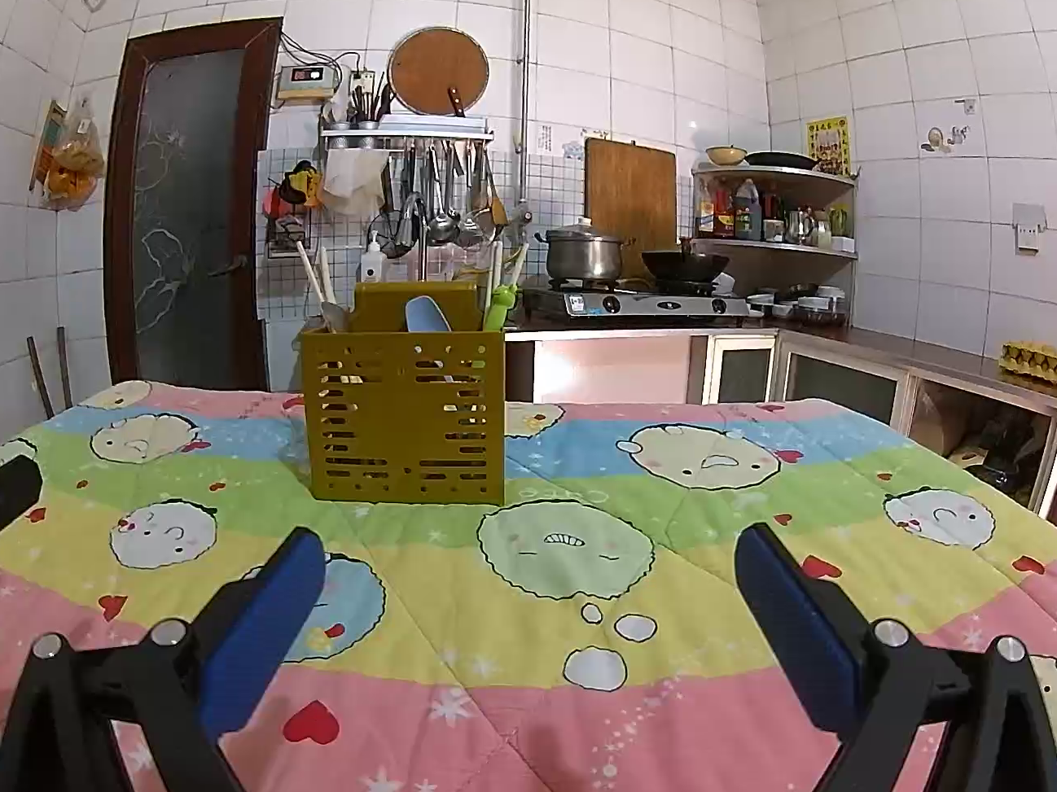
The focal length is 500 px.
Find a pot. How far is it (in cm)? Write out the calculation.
Location: (581, 251)
Opposite edges: (547, 247), (620, 251)
Apparent span = sqrt((620 - 547)**2 + (251 - 247)**2) = 73 px
Physical span ~ 23.0 cm
Depth = focal length * physical span / apparent span = 500 * 23.0 / 73 = 157.5 cm
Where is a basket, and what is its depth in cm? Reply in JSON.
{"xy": [405, 409], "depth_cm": 35.4}
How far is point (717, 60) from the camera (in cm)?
194.5
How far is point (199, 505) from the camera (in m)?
0.32
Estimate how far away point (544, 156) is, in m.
1.77
